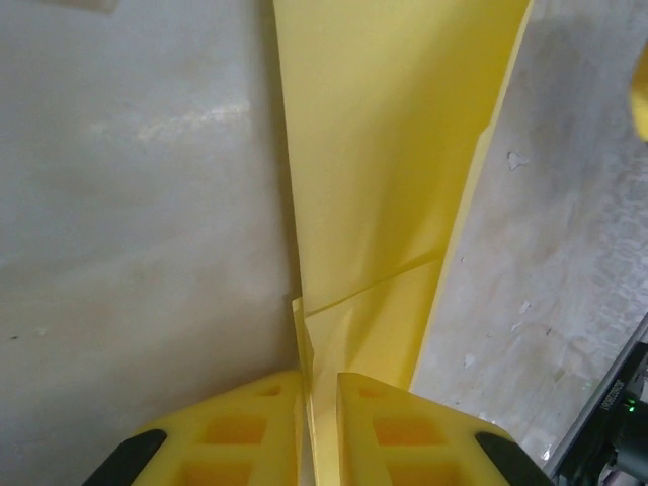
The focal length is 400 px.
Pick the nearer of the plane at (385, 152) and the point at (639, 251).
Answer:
The plane at (385, 152)
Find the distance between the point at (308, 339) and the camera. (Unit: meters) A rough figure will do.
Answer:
0.09 m
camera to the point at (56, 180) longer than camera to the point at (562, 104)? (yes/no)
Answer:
No
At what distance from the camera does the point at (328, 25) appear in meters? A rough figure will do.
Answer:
0.08 m
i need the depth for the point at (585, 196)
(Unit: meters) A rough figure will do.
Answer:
0.21 m
